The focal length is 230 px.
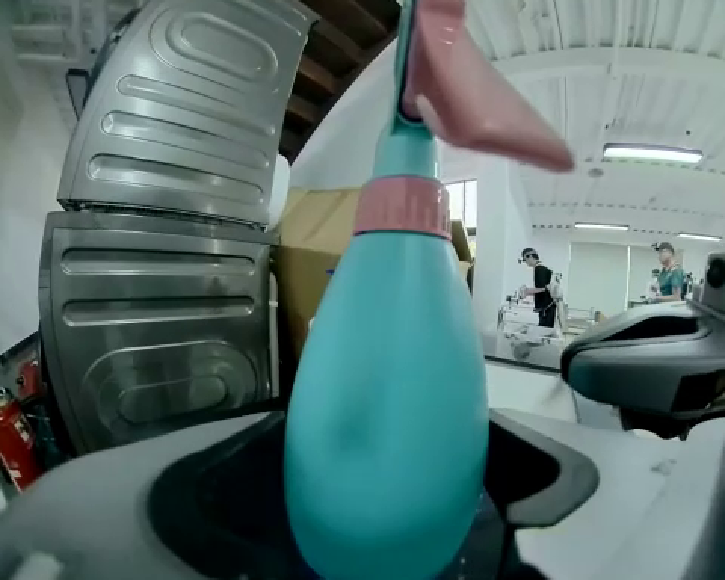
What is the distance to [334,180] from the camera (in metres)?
1.537

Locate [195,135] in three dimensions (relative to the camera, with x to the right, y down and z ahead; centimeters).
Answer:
(-36.1, -33.7, 38.5)

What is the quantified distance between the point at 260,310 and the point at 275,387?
0.232 metres

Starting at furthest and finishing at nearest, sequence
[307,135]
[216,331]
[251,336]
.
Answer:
[307,135], [251,336], [216,331]

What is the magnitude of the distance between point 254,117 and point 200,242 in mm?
340

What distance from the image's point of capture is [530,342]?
1.012m

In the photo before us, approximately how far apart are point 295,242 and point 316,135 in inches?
56.57

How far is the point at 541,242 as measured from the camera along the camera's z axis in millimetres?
4958

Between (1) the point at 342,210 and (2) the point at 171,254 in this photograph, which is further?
(1) the point at 342,210

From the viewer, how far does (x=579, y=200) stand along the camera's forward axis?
3102 mm

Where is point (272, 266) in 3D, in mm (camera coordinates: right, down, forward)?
(-276, -74, 682)

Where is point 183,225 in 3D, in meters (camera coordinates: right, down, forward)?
(-0.369, -0.136, 0.402)

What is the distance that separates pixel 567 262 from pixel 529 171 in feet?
11.036

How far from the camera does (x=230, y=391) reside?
19.64 inches

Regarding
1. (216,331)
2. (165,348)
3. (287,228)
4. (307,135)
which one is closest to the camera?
(165,348)

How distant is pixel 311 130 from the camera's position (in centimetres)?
154.2

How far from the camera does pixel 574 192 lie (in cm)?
292.6

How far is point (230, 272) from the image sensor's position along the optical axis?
490 mm

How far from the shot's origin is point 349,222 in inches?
22.43

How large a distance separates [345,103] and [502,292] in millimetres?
1865

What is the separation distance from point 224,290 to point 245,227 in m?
0.157

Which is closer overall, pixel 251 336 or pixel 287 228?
pixel 251 336

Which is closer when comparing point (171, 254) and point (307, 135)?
point (171, 254)
